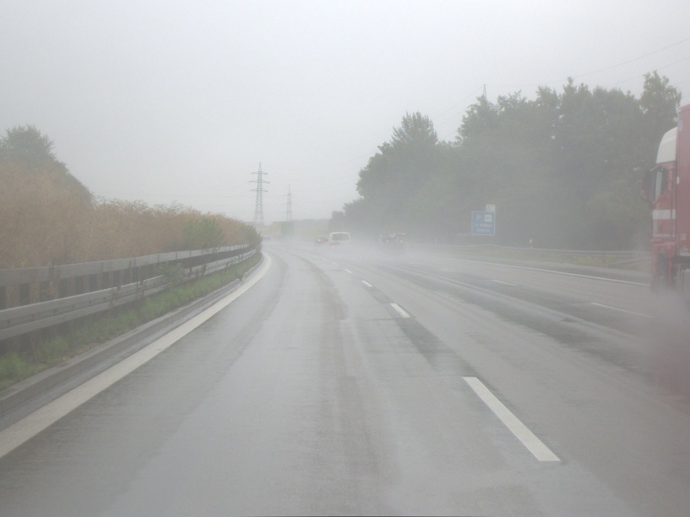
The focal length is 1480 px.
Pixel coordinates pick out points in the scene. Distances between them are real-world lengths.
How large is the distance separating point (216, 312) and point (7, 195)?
10.9 m

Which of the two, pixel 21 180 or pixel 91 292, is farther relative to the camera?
pixel 91 292

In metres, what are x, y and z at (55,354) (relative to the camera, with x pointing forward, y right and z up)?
(17.44, -3.41, -1.13)

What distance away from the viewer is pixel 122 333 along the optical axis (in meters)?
21.2

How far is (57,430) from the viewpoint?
11.7 meters

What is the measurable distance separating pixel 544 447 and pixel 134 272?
54.0 ft

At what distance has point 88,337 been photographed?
1840cm

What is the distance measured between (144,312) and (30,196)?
5.06 m

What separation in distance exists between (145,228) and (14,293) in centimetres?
1362

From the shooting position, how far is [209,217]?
46517 mm

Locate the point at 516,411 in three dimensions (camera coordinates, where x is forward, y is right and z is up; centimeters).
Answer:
(1277, 148, -132)

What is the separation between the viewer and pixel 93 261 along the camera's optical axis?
24766 mm

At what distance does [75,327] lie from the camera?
20.7 meters

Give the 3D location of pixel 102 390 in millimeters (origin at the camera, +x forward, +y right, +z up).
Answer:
(14523, -2379, -1294)

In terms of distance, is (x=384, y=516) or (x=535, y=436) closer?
(x=384, y=516)

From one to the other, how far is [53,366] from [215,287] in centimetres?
1948

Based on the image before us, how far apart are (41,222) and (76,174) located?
16.3 ft

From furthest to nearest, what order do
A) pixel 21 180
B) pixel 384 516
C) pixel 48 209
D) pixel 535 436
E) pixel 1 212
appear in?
pixel 48 209 > pixel 21 180 > pixel 1 212 > pixel 535 436 > pixel 384 516

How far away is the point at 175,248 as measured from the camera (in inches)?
1357

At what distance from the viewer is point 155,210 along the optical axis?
36.8 m

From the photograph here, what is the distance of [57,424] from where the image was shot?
39.8ft

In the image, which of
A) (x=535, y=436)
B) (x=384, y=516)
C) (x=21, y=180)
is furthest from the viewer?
(x=21, y=180)

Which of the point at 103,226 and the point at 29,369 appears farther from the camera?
the point at 103,226
